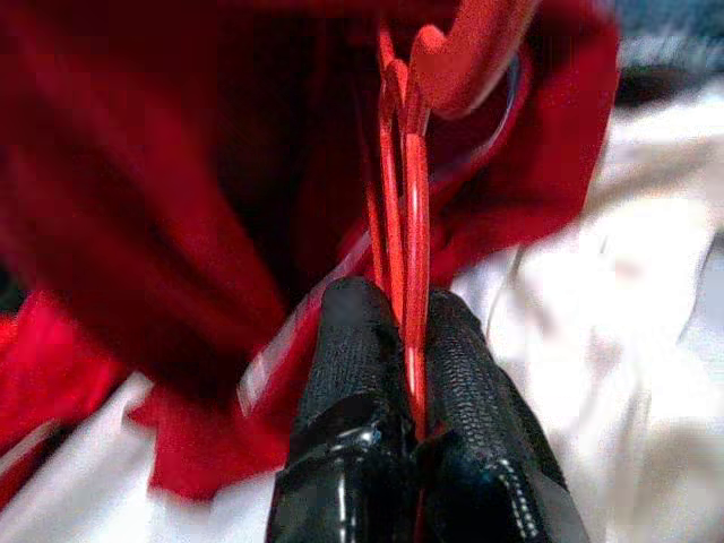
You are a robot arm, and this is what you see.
Give me the range from the camera to the surface at x=597, y=341. Answer in a sentence.
Answer: The surface at x=597, y=341 sits about 132 mm away.
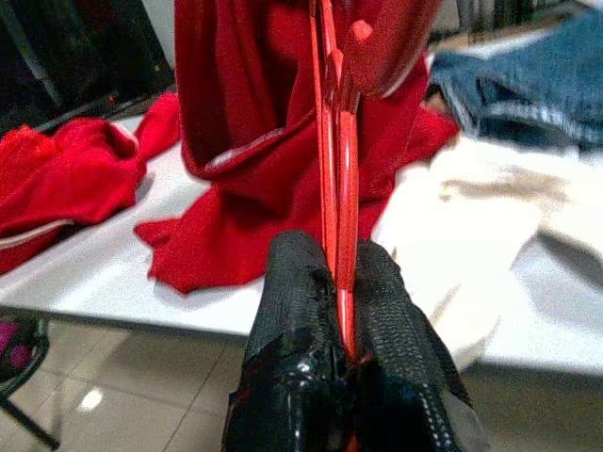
Give me the range from the camera to the surface at x=302, y=267. Answer in a sentence.
Answer: The surface at x=302, y=267 sits about 71 mm away.
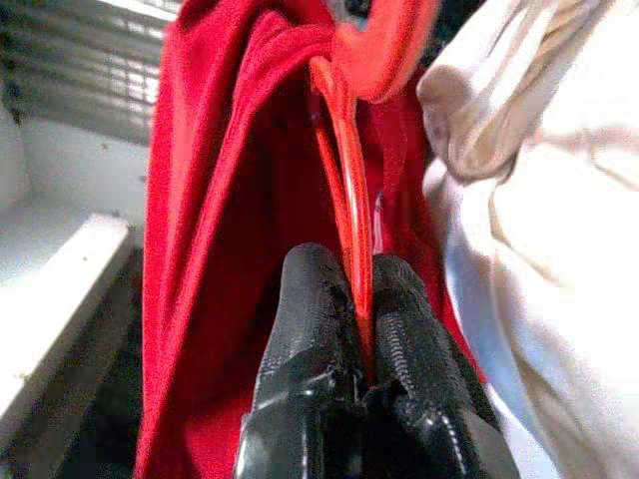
Give me the range from the camera to the surface at x=273, y=18. Answer in a sentence.
Answer: The surface at x=273, y=18 sits about 131 mm away.
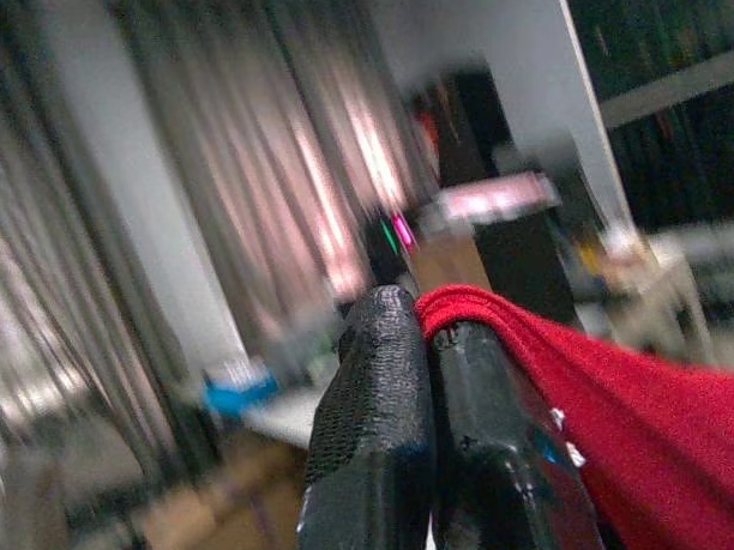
Give me the range from the camera to the surface at x=402, y=397. Answer in a sentence.
Answer: The surface at x=402, y=397 sits about 62 mm away.
